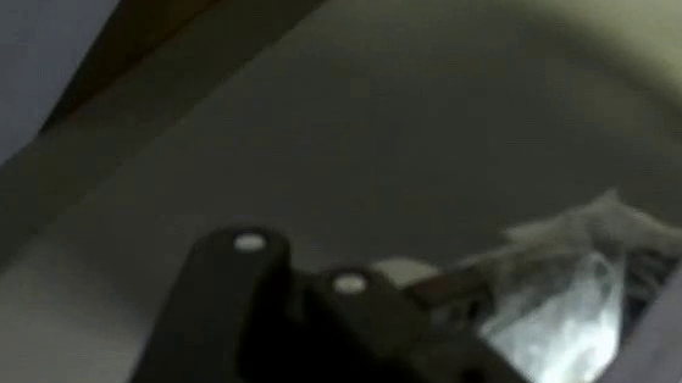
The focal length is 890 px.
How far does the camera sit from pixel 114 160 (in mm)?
345

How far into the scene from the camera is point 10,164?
13.66 inches

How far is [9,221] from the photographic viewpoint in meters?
0.336

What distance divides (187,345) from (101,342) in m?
0.218

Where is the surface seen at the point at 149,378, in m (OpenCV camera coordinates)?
(-0.021, 0.020, 0.101)

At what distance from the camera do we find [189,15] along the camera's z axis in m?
0.367

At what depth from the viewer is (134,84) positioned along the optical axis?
1.185 ft

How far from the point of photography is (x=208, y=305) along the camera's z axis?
4.51 inches

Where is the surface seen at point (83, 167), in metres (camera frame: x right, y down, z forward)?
(-0.096, -0.009, 0.344)

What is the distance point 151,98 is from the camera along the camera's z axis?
0.358 meters

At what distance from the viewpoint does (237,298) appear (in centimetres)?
11.5
